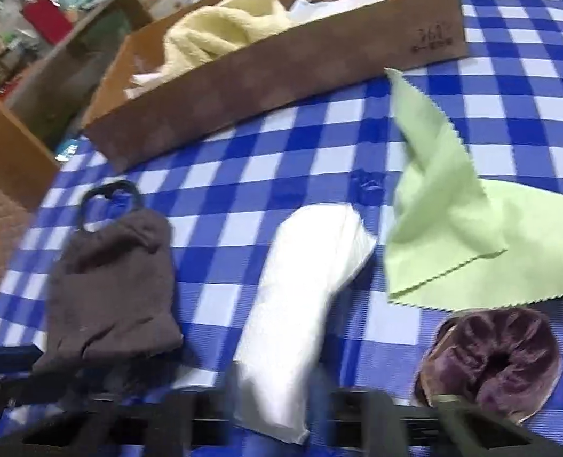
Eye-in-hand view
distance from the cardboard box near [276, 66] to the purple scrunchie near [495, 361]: 10.0 inches
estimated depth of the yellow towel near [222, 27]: 13.9 inches
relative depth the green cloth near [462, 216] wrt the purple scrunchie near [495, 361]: 2.0 inches
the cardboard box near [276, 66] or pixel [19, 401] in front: pixel [19, 401]
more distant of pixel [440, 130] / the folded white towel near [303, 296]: pixel [440, 130]
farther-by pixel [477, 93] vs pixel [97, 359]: 2.6 inches
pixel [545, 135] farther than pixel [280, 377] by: 3.8 inches
